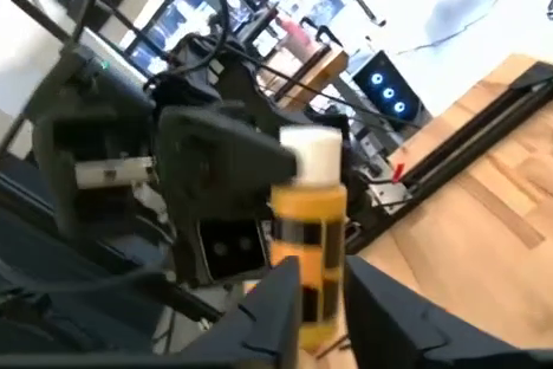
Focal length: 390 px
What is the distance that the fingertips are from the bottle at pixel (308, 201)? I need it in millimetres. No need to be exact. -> Approx. 51 mm
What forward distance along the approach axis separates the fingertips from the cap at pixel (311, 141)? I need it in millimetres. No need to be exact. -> Approx. 59 mm
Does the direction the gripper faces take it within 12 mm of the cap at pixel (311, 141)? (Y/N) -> N
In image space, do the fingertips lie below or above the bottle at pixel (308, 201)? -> Below
